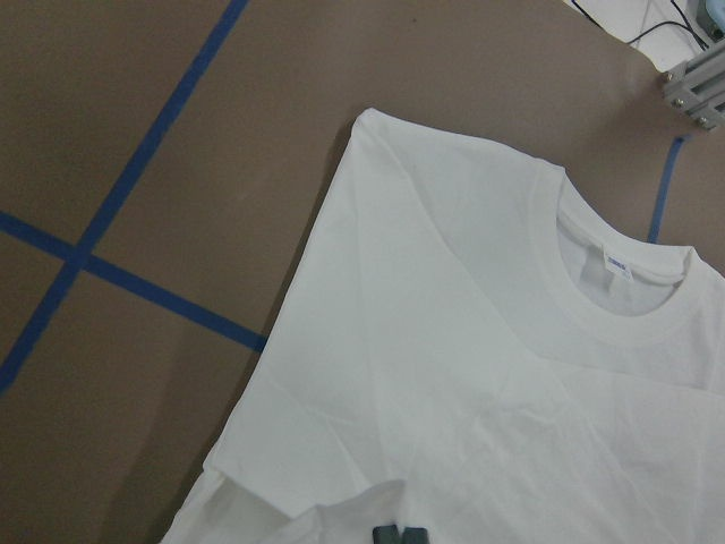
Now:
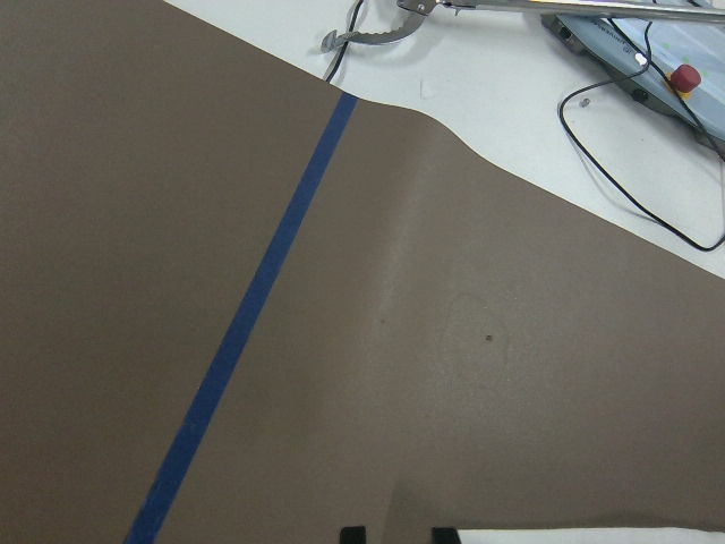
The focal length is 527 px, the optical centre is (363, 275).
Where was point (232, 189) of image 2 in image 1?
out of view
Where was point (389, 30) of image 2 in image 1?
out of view
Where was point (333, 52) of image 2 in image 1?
out of view
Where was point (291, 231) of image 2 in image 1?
out of view
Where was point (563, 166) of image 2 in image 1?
out of view
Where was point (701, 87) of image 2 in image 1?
out of view
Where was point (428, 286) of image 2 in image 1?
out of view
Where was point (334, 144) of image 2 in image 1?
out of view
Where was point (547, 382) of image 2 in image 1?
[448, 59]
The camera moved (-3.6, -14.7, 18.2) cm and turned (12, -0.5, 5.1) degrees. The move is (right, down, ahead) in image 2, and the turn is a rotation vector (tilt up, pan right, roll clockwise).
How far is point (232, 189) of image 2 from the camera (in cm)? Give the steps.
Match in image 1: out of view, so can't triangulate
Estimated depth ≈ 27.0 cm
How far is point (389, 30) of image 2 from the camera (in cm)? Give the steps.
Match in image 1: out of view, so can't triangulate
Estimated depth ≈ 51.7 cm
